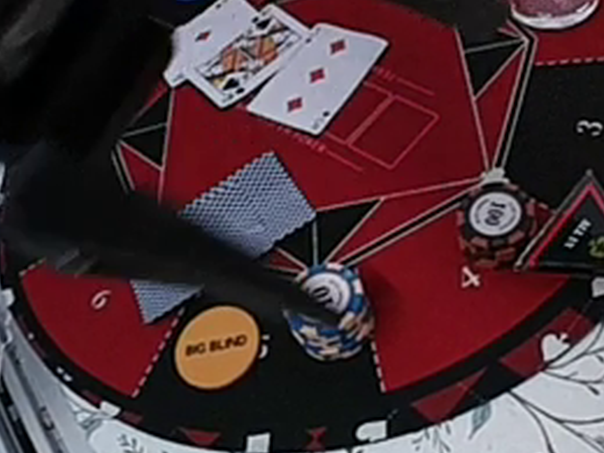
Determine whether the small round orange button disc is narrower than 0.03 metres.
No.
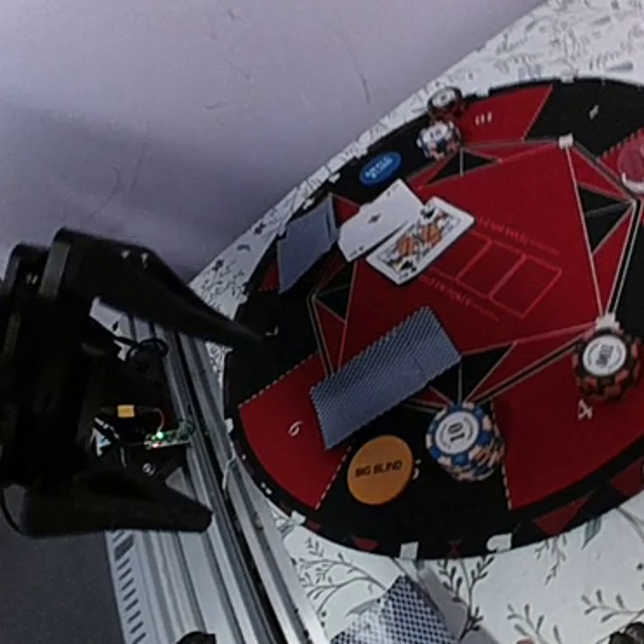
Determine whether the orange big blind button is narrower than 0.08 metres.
Yes.
